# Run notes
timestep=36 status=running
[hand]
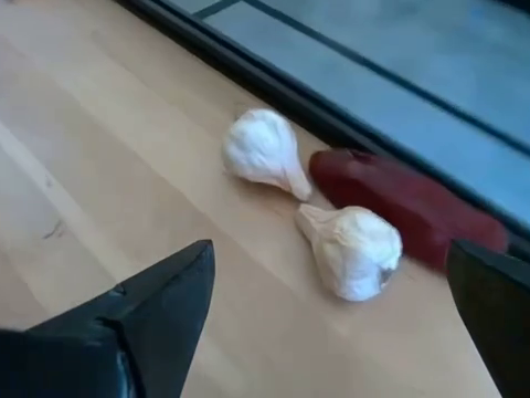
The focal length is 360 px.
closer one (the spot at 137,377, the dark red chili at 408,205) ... the spot at 137,377
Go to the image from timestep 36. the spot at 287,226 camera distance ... 9 inches
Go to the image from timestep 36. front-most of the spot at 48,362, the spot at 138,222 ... the spot at 48,362
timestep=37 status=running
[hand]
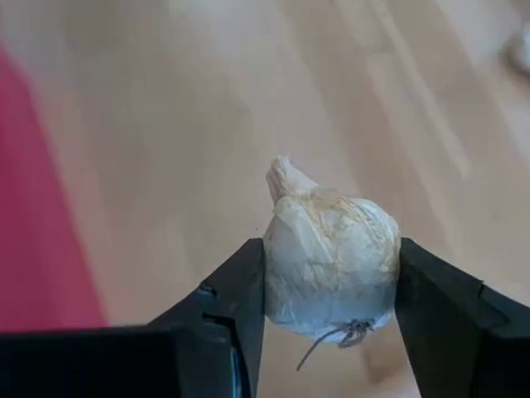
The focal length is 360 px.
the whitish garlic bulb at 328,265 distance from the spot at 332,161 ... 8 inches
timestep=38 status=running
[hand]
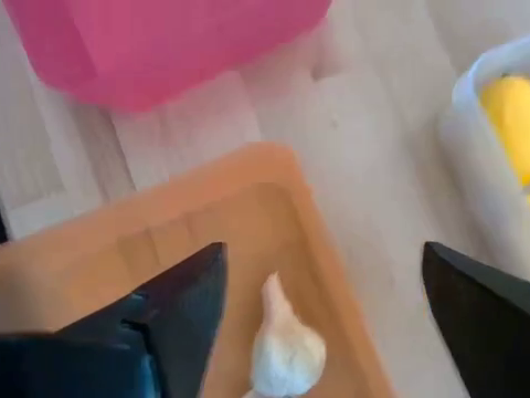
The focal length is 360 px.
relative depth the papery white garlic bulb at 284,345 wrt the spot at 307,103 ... -2 inches
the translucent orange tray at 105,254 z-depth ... 10 inches
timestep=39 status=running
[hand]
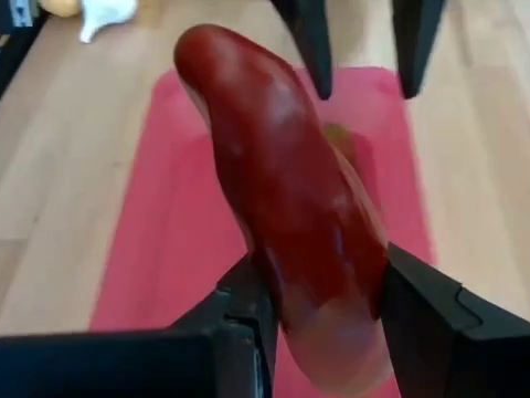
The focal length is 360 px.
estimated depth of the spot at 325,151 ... 3 inches
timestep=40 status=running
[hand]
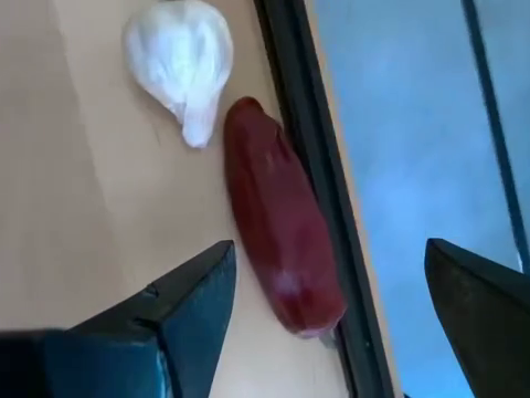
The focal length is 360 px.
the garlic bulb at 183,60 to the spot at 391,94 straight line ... 49 inches
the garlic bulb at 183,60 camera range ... 6 inches
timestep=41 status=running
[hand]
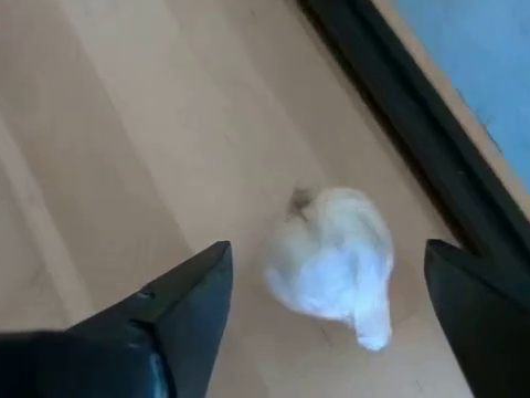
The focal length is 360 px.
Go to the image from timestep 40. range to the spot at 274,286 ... 7 inches
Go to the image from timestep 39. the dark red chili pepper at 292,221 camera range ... 3 inches
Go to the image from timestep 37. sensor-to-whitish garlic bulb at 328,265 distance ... 3 inches
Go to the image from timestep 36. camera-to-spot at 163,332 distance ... 3 inches
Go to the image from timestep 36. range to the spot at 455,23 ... 77 inches
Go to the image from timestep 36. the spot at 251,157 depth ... 8 inches
